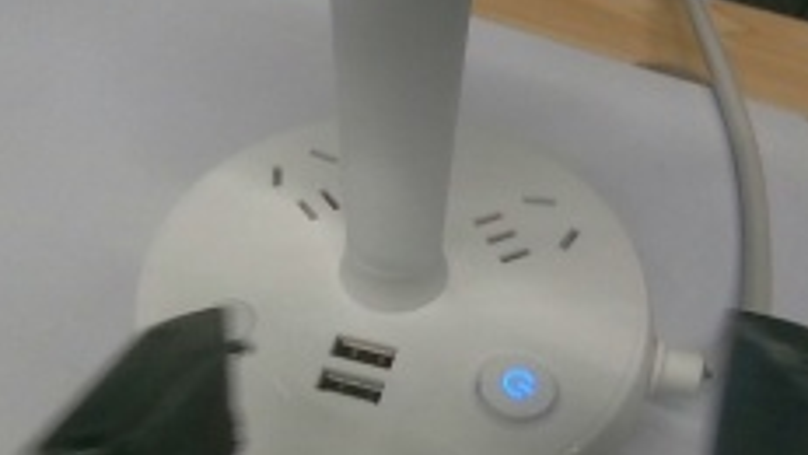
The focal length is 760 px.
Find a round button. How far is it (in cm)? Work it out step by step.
Pixel: (515, 383)
Edge pixels: (480, 388), (554, 388)
Size in pixels = 554 - 480 = 74 px
True size ≈ 1.5 cm
Depth = focal length · true size / size in pixels = 760 · 1.5 / 74 = 15.4 cm
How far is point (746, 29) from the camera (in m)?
0.330
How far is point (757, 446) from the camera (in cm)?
8.6
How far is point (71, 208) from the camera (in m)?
0.223
